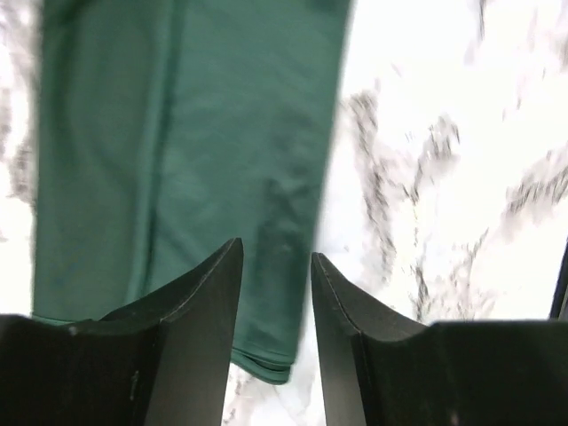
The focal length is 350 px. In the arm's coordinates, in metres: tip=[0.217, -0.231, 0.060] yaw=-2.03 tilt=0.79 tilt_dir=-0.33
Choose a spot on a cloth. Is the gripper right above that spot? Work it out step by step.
Cloth: at (186, 111)
Going straight down, the gripper lands at: (285, 244)
Offset right in the picture: about -0.052 m
Offset up in the picture: about 0.072 m
Picture right, in the arm's axes = (cos(yaw), sin(yaw)) = (cos(-2.03), sin(-2.03)) = (-0.443, -0.896)
Picture up, in the arm's axes = (-sin(yaw), cos(yaw)) = (0.896, -0.443)
Move = offset right * picture right + offset up * picture up = -0.052 * (-0.443, -0.896) + 0.072 * (0.896, -0.443) = (0.088, 0.015) m
New position = tip + move = (0.217, -0.231) + (0.088, 0.015) = (0.305, -0.216) m
Distance to move = sqrt(0.088^2 + 0.015^2) = 0.089 m
Lined up (within 0.02 m)? 0.089 >= 0.02, so no
